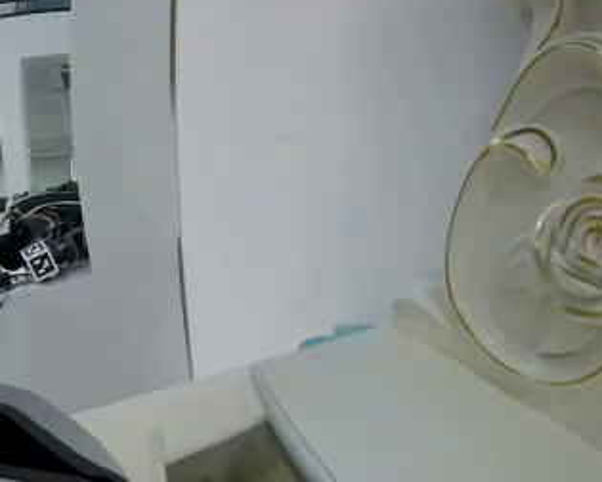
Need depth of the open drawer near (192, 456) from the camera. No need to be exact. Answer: 4 inches
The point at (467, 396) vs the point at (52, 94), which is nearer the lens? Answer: the point at (467, 396)
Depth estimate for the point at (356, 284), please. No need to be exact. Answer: 12 inches
